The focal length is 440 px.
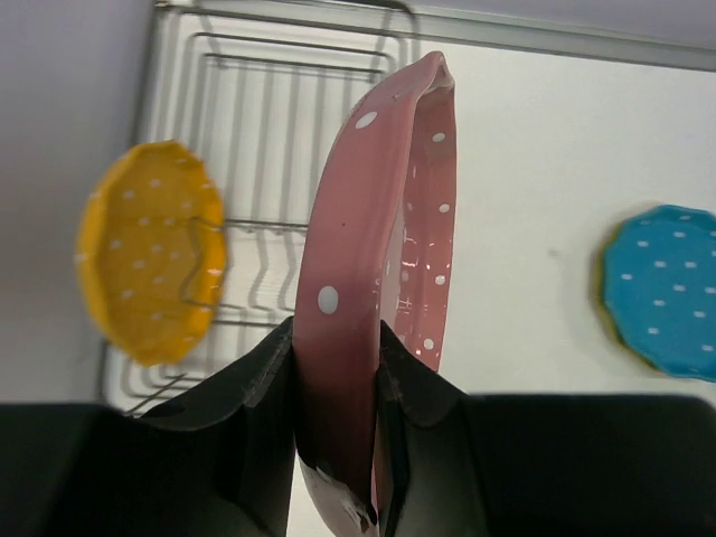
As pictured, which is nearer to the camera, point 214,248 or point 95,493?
point 95,493

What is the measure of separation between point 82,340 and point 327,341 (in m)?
0.418

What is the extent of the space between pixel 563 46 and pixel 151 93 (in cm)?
50.6

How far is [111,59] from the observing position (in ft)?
1.400

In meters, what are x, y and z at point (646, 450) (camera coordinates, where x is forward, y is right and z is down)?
(0.031, 0.021, 0.013)

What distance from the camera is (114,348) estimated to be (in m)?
0.477

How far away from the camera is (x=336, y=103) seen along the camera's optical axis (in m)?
0.521

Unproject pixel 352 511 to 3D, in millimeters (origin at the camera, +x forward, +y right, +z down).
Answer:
(107, 0, 58)

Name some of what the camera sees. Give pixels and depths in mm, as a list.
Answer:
- dish rack (281,69): 523 mm
- upright pink plate (360,214): 105 mm

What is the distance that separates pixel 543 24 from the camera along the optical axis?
1.789ft

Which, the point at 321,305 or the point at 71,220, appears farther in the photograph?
the point at 71,220

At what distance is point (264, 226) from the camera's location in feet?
1.632

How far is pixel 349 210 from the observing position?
0.106m

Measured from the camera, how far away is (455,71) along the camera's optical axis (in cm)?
53.7

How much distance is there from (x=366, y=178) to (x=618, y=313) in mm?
461

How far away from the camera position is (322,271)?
0.106 m

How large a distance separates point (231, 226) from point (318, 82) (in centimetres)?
20.3

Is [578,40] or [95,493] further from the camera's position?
[578,40]
